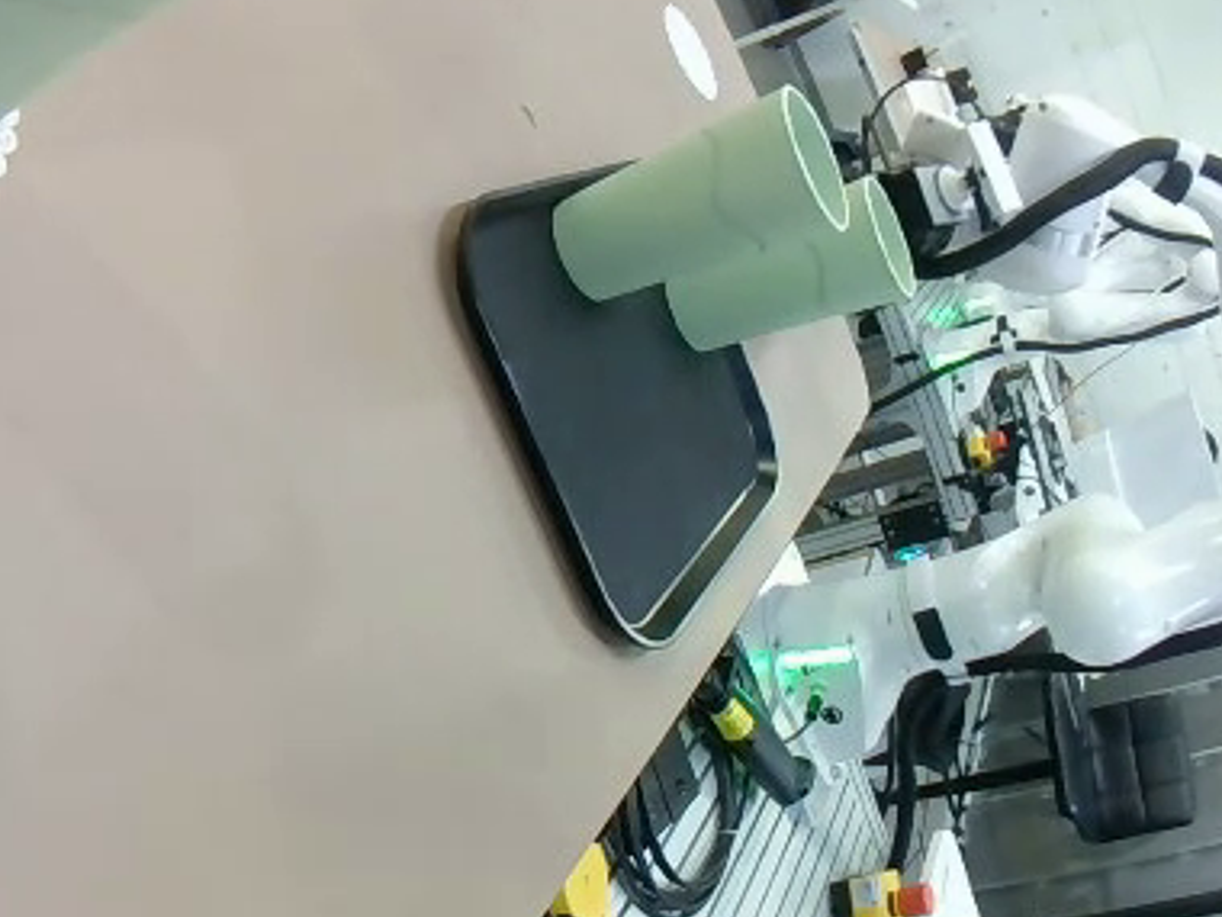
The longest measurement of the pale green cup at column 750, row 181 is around 17 cm.
